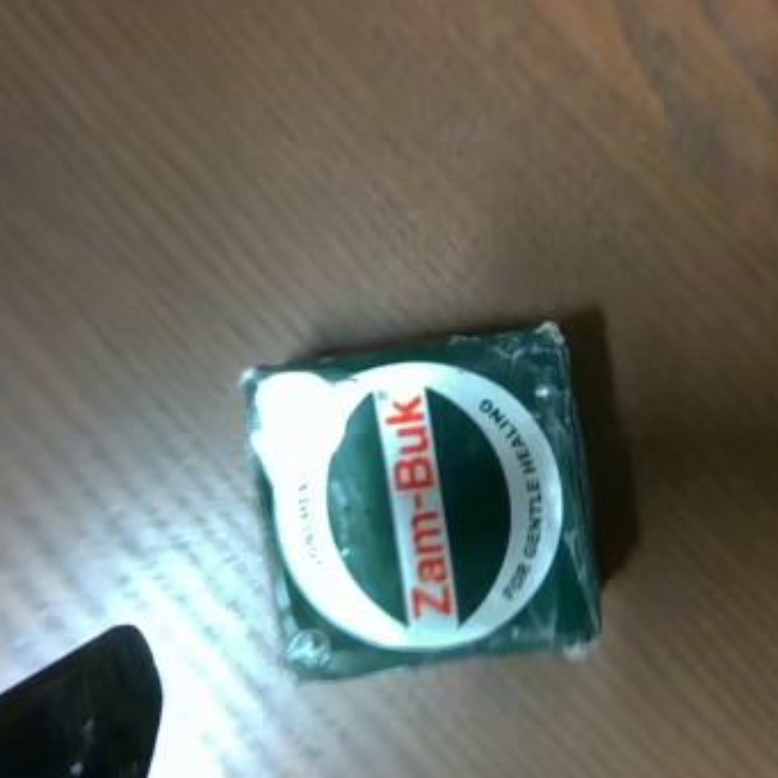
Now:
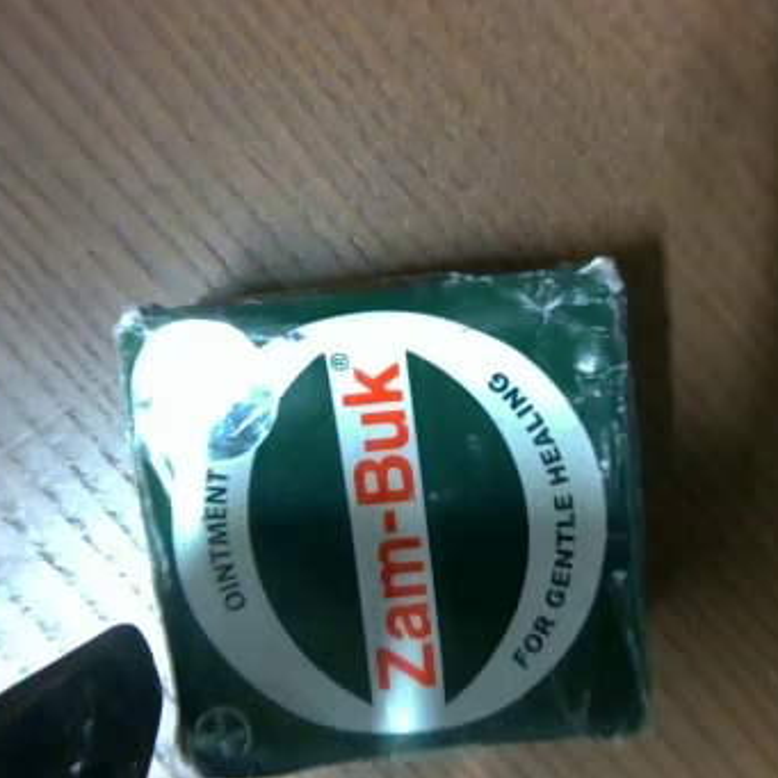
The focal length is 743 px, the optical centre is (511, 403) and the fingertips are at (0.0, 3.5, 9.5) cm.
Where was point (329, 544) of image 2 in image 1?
[378, 517]
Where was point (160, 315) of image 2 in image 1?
[268, 371]
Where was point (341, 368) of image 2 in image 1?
[383, 400]
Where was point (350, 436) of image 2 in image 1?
[390, 445]
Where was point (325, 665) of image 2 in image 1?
[377, 600]
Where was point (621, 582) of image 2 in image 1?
[574, 538]
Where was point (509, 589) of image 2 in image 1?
[499, 546]
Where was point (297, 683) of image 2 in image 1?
[359, 613]
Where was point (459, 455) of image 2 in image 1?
[462, 455]
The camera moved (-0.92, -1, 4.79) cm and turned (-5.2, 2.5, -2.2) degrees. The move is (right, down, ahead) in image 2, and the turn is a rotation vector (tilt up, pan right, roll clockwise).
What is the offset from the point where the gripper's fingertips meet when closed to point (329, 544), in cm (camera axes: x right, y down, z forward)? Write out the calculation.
Same point in image 1: (378, 517)
Lens distortion: small
Corrected for the turn = (378, 517) rotated by (5.2, -2.5, 2.2) degrees = (343, 444)
Shift in y = 444 - 544 = -100 px
Pixels from centre = 444 - 403 = 41 px
Depth = (focal length * move down - pixels from centre * move ahead) / shift = (743 * (-1) - 41 * 4.79) / (-100) = (-743 - 196.39) / (-100) = -939.39 / (-100) = 9.4 cm
Right of the camera = (x - centre x) * depth / focal length = (329 - 511) * 9.4 / 743 = -2.3 cm
Down from the camera = (y - centre y) * depth / focal length = (544 - 403) * 9.4 / 743 = 1.8 cm
Offset = (right, down, depth) - fingertips = (-2.3, 1.8, 9.4) - (0.0, 3.5, 9.5) = (-2.3, -1.7, -0.1) cm
Is that point where the fingertips would close? maybe
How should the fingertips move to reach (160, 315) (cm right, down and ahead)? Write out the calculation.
Same point in image 1: (268, 371)
Lens distortion: small
Corrected for the turn = (268, 371) rotated by (5.2, -2.5, 2.2) degrees = (232, 292)
Shift in x = 232 - 160 = 72 px
Pixels from centre = 232 - 511 = -279 px
Depth = (focal length * move right - pixels from centre * move ahead) / shift = (743 * (-0.92) - (-279) * 4.79) / 72 = (-683.56 - (-1336.41)) / 72 = 652.85 / 72 = 9.1 cm
Right of the camera = (x - centre x) * depth / focal length = (160 - 511) * 9.1 / 743 = -4.3 cm
Down from the camera = (y - centre y) * depth / focal length = (315 - 403) * 9.1 / 743 = -1.1 cm
Offset = (right, down, depth) - fingertips = (-4.3, -1.1, 9.1) - (0.0, 3.5, 9.5) = (-4.3, -4.6, -0.4) cm
Is that point where the fingertips would close? no
